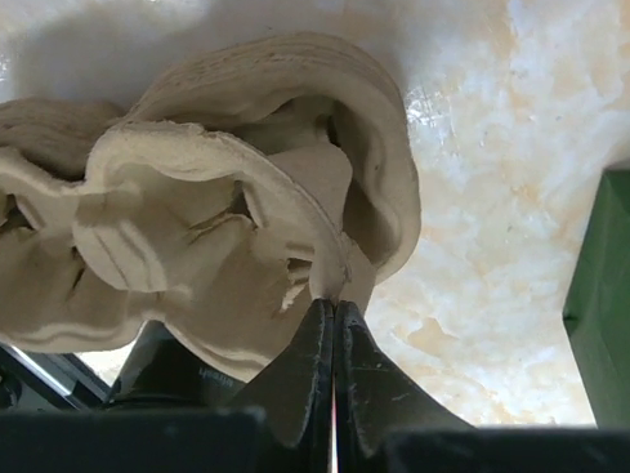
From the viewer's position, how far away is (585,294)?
29.7 cm

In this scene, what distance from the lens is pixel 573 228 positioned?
297 mm

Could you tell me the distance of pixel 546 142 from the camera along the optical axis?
0.865ft

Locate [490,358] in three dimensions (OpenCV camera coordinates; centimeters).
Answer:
(12.0, 8.4, 37.6)

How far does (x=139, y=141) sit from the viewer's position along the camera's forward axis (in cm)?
16.1

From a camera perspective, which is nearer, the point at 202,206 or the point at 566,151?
the point at 202,206

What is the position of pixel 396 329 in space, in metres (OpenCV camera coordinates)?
(0.053, 0.061, 0.362)

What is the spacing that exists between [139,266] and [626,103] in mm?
221

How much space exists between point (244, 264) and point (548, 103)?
158 millimetres

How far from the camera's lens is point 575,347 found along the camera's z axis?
0.318 metres

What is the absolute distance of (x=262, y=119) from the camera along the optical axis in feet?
0.667

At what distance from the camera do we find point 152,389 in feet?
0.902

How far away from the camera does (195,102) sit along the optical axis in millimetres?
194

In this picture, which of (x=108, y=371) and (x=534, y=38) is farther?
(x=108, y=371)

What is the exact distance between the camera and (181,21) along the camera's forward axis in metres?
0.239

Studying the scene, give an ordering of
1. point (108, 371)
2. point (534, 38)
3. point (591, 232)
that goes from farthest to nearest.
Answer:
point (108, 371) → point (591, 232) → point (534, 38)

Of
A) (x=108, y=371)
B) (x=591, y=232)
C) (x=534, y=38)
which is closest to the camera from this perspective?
(x=534, y=38)

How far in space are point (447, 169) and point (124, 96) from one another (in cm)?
16.0

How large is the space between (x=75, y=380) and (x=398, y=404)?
0.412m

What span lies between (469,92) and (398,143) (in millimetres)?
68

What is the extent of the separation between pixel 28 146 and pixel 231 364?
10.3 centimetres

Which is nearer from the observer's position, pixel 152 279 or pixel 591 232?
pixel 152 279

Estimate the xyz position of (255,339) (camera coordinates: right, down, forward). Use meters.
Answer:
(-0.020, 0.035, 0.191)
